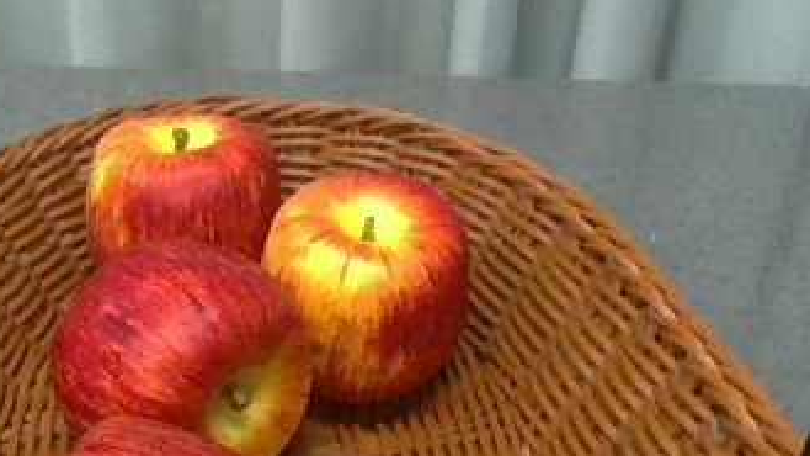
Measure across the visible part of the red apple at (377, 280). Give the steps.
Actual size ≈ 7.2 cm
Endpoints: (335, 174), (419, 382)
Apparent size = √((419 − 335)² + (382 − 174)²) = 224 px
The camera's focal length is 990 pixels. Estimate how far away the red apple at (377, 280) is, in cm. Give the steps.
Depth = focal length × actual size ÷ apparent size = 990 × 7.2 ÷ 224 = 31.8 cm
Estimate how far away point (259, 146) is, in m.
0.339
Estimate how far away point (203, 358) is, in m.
0.247
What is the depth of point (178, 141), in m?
0.338
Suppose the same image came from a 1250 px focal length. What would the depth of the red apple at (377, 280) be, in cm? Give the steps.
Depth = focal length × actual size ÷ apparent size = 1250 × 7.2 ÷ 224 = 40.2 cm
